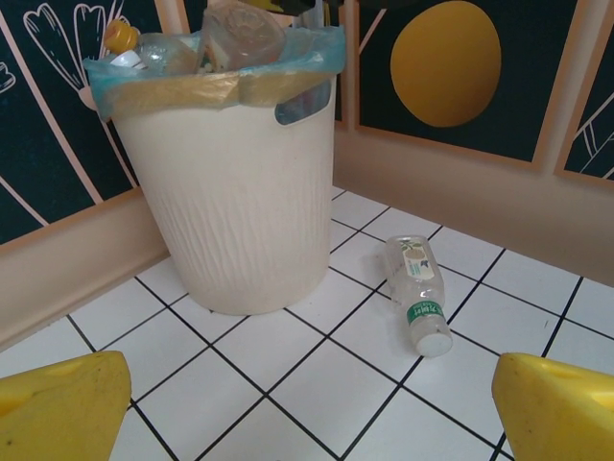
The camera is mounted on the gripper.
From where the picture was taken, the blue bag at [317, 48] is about 347 millimeters away.
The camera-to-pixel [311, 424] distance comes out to 368 millimeters.
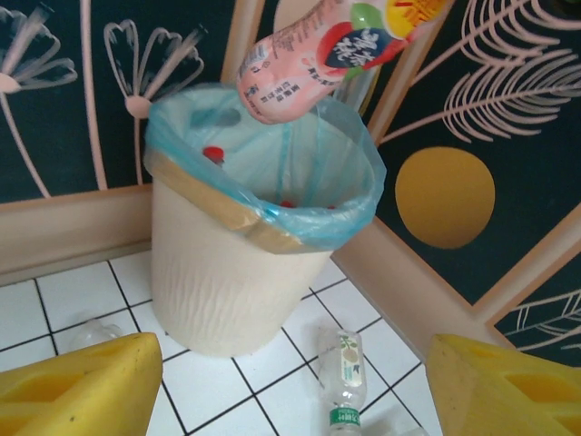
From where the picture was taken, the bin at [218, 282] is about 399 millimeters away.
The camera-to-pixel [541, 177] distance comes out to 498 millimeters.
